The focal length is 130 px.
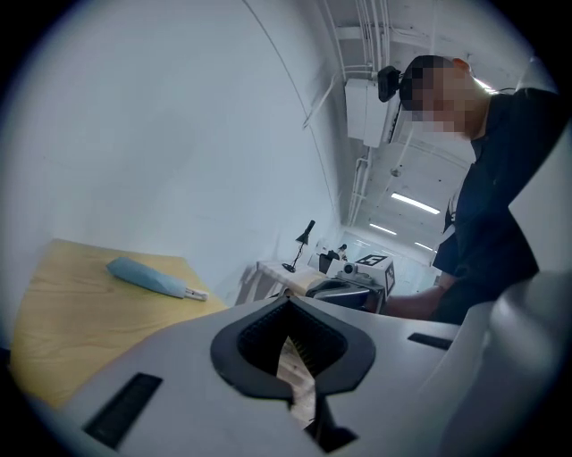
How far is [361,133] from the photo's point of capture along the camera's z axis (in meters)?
1.575

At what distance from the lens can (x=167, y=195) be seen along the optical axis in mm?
468

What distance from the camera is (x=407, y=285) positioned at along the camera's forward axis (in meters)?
4.768

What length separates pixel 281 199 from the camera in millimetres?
1223

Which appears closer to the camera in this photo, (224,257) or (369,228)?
(224,257)

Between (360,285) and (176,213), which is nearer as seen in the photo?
(360,285)

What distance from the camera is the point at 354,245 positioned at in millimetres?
5416

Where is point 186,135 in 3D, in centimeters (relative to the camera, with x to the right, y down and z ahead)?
(-42.7, -40.3, 43.2)

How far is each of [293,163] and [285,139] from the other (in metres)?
0.251

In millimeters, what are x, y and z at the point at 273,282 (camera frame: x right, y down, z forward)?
(-176, 727, 1747)

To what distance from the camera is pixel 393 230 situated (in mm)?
4807

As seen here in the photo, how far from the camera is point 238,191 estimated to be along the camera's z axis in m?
0.796

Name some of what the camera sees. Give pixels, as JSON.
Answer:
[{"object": "umbrella", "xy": [147, 277]}]

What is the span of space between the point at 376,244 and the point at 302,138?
18.440 feet

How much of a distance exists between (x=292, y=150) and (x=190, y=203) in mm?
923

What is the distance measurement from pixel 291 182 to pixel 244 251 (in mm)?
775

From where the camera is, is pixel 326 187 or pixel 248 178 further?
pixel 326 187

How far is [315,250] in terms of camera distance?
320.6 cm
